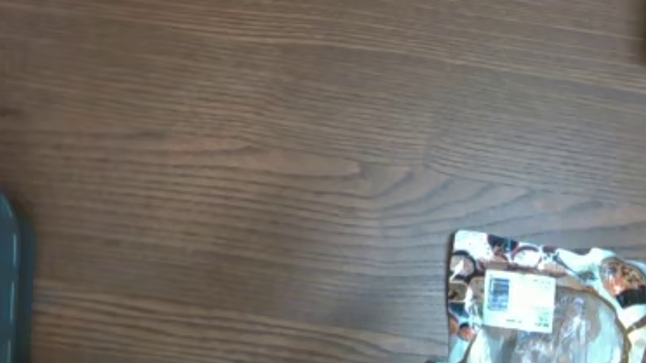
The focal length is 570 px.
Q: Measure the width of the white barcode label at (520, 303) from the image.
A) 0.078 m
B) 0.016 m
C) 0.046 m
D) 0.027 m
A: C
Q: Give me the depth of the white barcode label at (520, 303).
A) 0.607 m
B) 0.397 m
A: B
